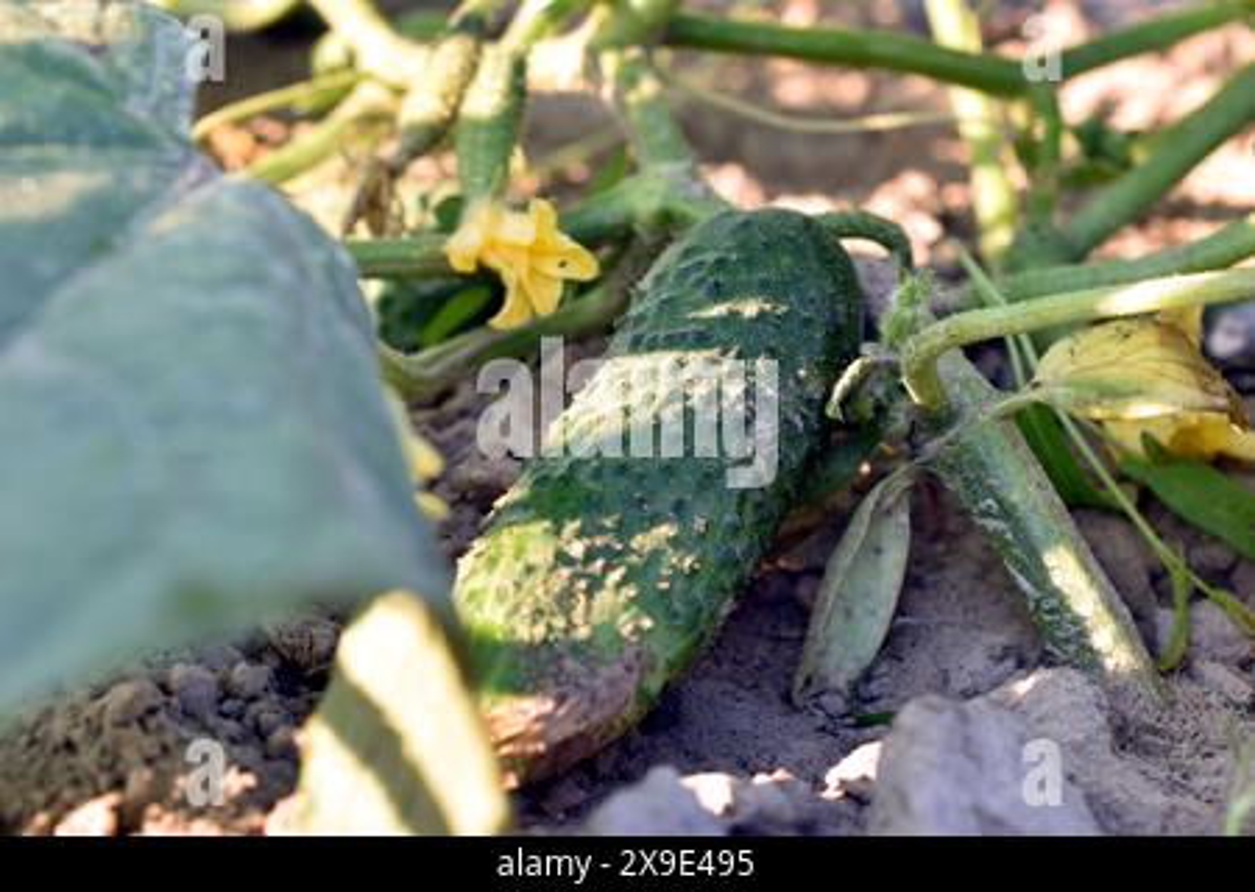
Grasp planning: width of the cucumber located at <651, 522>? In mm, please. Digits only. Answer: 42
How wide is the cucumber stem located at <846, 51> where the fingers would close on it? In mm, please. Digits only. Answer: 8
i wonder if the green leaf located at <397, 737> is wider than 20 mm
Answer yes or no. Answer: yes
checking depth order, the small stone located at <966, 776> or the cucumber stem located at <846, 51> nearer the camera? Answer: small stone
